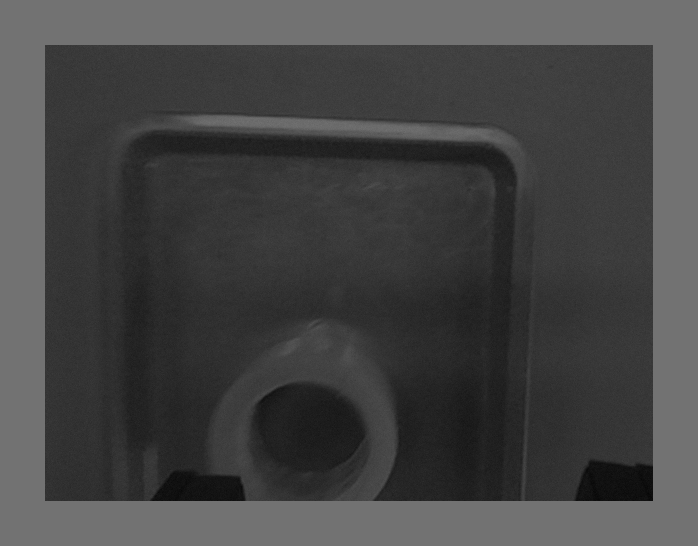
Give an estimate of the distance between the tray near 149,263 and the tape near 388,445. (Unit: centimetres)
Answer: 18.9 centimetres.
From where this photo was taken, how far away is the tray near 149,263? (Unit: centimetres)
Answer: 49.6 centimetres.
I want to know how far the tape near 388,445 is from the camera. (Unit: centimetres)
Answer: 46.9 centimetres.
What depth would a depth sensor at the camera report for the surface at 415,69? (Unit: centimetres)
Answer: 47.0 centimetres.
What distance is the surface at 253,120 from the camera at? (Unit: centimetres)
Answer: 46.4 centimetres.
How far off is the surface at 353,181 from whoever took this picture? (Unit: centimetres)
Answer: 48.2 centimetres.
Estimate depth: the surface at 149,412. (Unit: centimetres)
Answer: 50.9 centimetres.
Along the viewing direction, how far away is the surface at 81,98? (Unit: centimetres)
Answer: 48.8 centimetres.
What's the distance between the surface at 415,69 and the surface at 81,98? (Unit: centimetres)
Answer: 20.7 centimetres.
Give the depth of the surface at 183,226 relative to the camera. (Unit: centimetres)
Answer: 49.3 centimetres.
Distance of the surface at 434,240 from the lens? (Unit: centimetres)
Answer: 48.3 centimetres.
